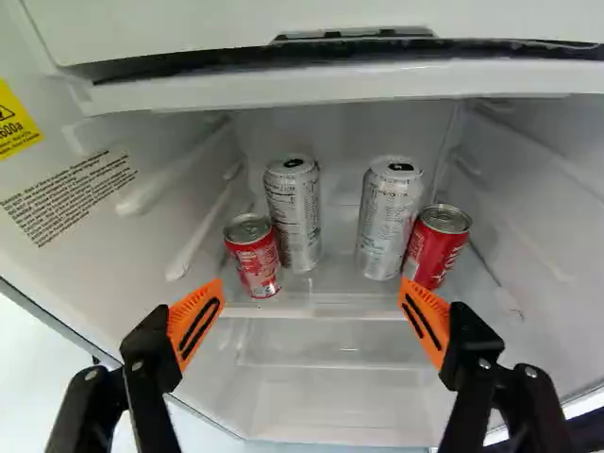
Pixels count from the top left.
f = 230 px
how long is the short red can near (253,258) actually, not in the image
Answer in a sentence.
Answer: Measured end to end, the short red can near (253,258) is approximately 4.4 inches.
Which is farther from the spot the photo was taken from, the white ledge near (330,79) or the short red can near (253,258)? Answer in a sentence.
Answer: Comparing the short red can near (253,258) and the white ledge near (330,79), the more distant object is the short red can.
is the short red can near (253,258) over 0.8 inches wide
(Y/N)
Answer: Y
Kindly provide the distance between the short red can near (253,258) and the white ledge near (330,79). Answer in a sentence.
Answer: The distance of the short red can near (253,258) from the white ledge near (330,79) is about 7.3 inches.
